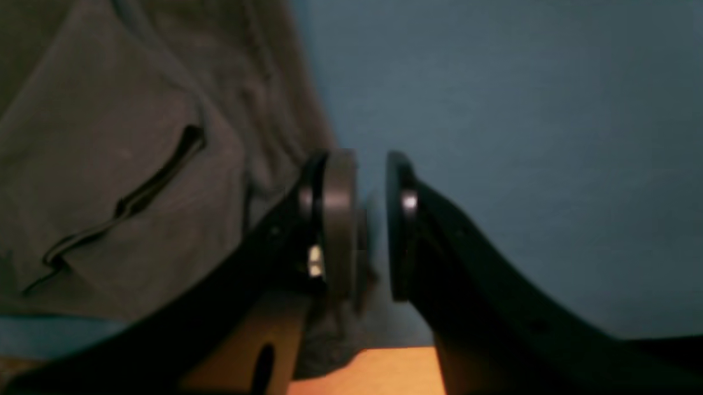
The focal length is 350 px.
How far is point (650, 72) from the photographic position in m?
0.11

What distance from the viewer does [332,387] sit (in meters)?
0.18

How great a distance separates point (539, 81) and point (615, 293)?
3.44 inches

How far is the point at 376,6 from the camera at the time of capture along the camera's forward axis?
0.13 metres

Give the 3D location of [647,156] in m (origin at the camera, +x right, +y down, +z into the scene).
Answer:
(0.105, -0.015, 0.118)

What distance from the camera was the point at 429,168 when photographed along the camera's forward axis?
0.459ft

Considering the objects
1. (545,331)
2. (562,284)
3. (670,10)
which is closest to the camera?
(545,331)

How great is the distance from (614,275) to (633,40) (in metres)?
0.09

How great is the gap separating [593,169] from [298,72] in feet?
0.38

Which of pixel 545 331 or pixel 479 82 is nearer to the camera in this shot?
pixel 545 331

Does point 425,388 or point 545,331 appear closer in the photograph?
point 545,331

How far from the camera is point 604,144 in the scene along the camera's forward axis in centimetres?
12.1

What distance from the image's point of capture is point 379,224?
0.448ft

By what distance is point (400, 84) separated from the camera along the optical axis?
0.14 meters

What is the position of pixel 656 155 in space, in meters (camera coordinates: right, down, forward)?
(0.108, -0.015, 0.118)

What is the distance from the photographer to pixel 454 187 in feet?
0.46

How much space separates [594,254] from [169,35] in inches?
7.31
